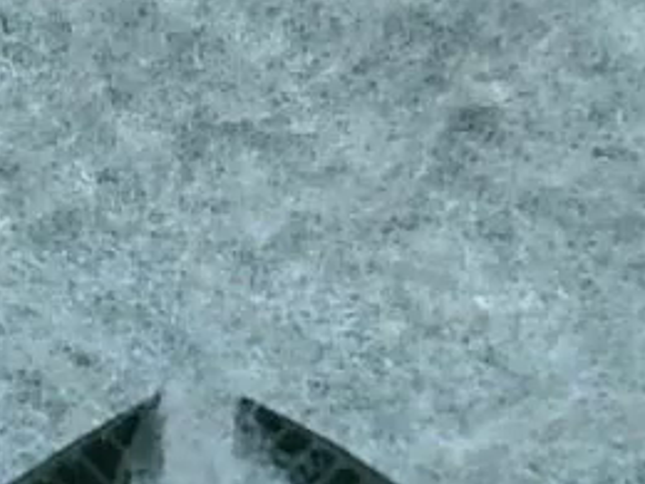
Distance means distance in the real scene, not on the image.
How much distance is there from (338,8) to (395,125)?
0.02m

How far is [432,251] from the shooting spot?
13.6 cm

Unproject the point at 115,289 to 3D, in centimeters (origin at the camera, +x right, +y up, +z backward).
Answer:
(-2.5, -0.6, -13.5)

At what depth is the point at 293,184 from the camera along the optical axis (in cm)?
13.7

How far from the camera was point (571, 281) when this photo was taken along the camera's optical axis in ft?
0.45

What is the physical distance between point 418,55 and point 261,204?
0.086ft

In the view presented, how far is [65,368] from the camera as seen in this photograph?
0.439ft

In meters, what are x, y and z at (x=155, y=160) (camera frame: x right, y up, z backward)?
(-0.021, 0.010, -0.137)

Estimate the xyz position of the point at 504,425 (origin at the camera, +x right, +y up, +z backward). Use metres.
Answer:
(0.021, -0.022, -0.134)

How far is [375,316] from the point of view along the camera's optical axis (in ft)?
0.45

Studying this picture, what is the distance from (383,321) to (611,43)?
0.142ft

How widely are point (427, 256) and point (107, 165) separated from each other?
0.133ft

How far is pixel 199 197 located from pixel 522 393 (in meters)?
0.04

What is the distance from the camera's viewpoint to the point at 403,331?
0.14m

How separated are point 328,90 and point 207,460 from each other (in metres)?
0.05

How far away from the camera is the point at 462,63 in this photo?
0.14m

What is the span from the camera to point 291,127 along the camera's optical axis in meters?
0.14

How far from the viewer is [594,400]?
13.5cm
